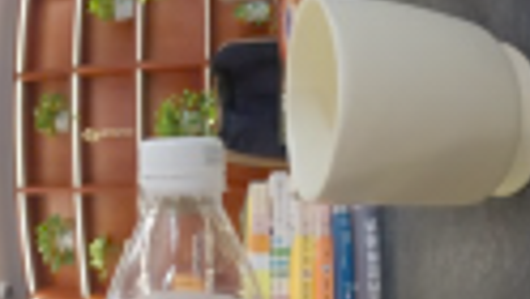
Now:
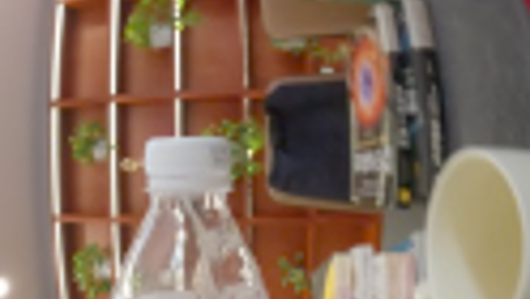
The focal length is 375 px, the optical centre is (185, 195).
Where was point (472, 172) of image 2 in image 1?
[315, 30]
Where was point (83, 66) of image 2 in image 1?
[47, 39]
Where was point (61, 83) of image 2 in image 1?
[27, 56]
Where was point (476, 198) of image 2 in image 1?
[333, 63]
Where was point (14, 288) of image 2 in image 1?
out of view
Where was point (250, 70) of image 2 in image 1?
[210, 40]
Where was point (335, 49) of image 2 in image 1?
hidden
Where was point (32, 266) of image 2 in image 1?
out of view
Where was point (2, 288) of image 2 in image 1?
out of view
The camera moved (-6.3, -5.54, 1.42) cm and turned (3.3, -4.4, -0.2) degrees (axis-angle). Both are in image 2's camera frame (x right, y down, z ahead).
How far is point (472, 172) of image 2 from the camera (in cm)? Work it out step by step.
In image 1: (315, 30)
Lens distortion: too large to triangulate
Depth by eye ≈ 13.5 cm
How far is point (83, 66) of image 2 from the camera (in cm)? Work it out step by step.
In image 1: (47, 39)
Lens distortion: too large to triangulate
Depth by eye ≈ 251.8 cm
